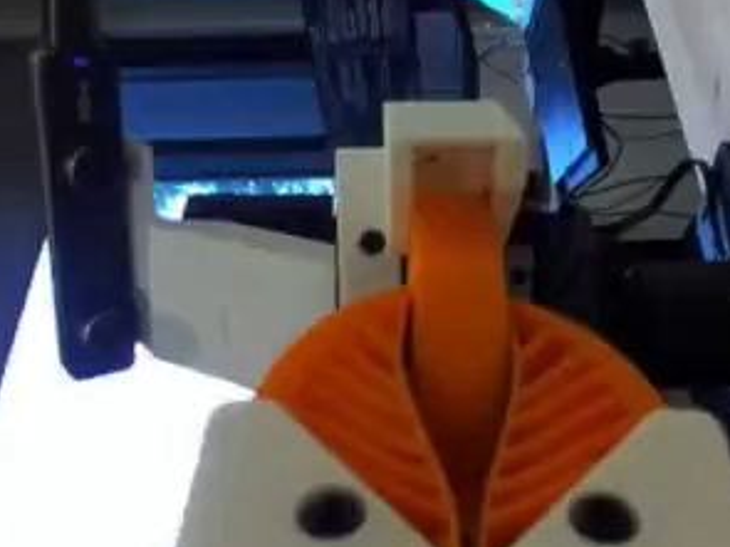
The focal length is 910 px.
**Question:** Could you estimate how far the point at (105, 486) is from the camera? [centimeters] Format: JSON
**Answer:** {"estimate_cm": 243.0}

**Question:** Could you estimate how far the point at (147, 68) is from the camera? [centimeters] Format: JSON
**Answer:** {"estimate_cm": 343.7}

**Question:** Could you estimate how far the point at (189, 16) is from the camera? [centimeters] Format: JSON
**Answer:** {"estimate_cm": 327.5}

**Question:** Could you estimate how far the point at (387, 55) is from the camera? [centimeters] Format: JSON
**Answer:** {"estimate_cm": 201.7}

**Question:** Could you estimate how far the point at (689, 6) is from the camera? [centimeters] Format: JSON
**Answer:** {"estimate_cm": 55.3}

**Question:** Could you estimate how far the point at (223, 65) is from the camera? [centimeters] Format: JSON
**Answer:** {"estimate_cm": 338.4}

